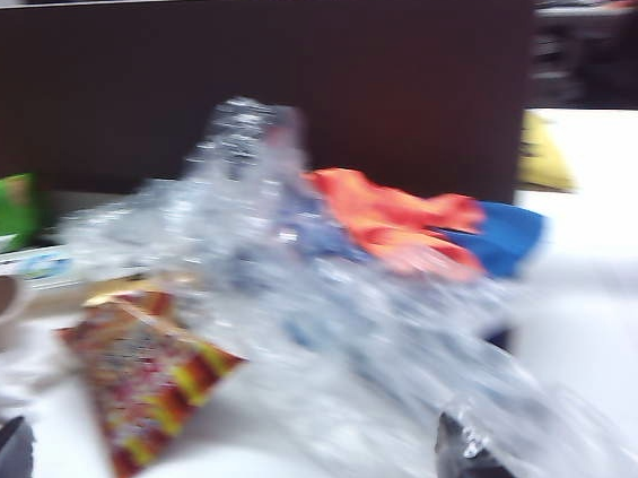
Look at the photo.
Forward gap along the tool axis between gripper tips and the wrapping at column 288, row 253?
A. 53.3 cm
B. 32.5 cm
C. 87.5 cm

B. 32.5 cm

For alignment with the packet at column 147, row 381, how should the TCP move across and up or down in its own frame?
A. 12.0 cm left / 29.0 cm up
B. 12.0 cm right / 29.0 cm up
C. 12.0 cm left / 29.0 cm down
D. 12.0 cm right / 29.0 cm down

C. 12.0 cm left / 29.0 cm down

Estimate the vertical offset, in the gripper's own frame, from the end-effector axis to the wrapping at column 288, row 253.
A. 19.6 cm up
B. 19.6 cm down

B. 19.6 cm down

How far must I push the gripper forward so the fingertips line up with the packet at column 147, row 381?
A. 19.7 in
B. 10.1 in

B. 10.1 in

